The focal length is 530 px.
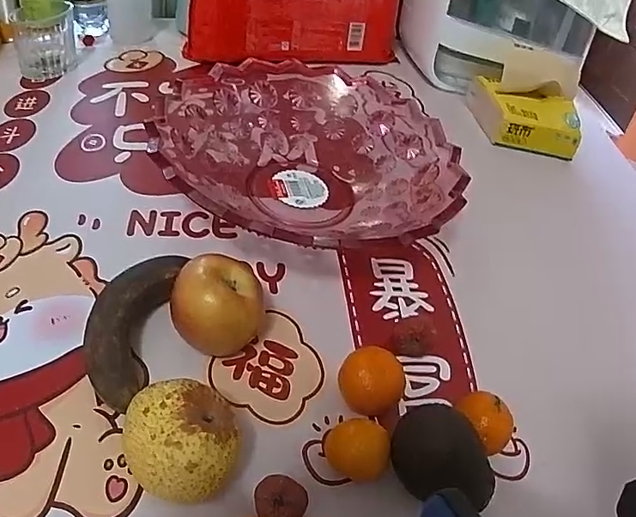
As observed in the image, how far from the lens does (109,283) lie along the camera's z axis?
0.345 meters

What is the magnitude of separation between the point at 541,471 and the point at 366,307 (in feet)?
0.612

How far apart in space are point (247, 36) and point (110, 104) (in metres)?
0.194

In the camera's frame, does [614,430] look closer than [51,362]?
No

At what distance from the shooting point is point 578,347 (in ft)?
1.436

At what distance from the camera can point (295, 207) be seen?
18.45 inches

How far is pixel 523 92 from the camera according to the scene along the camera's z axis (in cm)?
63.4

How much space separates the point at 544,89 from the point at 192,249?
0.505 meters

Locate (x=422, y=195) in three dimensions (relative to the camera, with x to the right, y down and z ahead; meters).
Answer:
(0.093, -0.056, 0.457)

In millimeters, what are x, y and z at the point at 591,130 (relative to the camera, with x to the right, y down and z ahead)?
(455, -221, 766)

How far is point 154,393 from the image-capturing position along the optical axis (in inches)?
10.58

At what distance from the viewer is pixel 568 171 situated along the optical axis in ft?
2.121

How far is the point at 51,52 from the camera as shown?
0.559m

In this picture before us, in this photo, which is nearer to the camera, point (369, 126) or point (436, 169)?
point (436, 169)

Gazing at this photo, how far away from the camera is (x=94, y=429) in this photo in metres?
0.296

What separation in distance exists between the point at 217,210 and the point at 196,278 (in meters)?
0.053

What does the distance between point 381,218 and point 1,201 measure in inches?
13.44

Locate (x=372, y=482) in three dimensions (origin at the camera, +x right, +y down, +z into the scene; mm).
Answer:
(40, 139, 315)

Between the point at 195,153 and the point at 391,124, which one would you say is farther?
the point at 391,124

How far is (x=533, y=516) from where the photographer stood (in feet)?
1.052

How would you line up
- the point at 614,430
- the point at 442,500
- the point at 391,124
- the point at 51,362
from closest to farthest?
the point at 442,500, the point at 51,362, the point at 614,430, the point at 391,124

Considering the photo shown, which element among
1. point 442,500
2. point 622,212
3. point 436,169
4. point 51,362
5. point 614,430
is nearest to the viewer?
point 442,500
